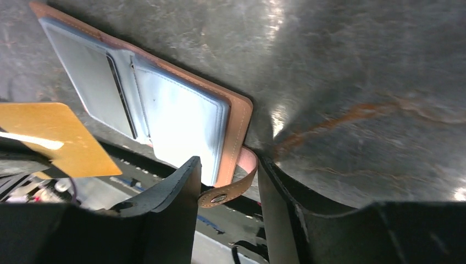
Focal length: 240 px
For the fingers to line up with the gold-orange credit card, the hand should shift 8.7 centimeters left.
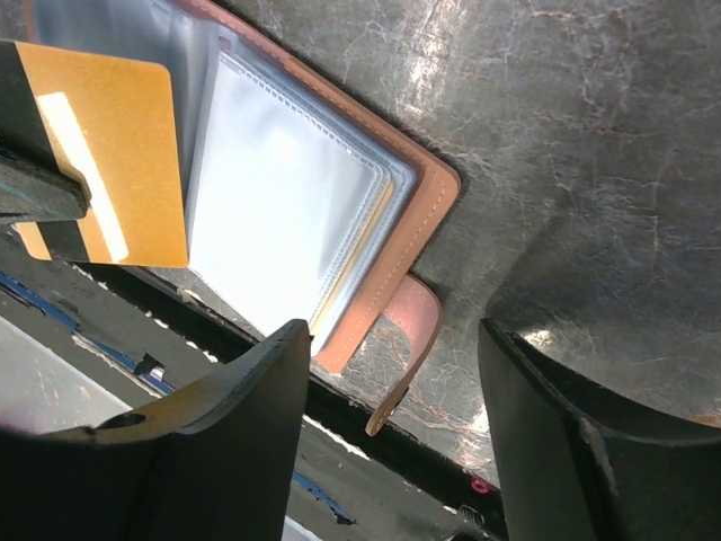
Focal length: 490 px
For the fingers to line up with the gold-orange credit card, the hand should shift 9.0 centimeters left.
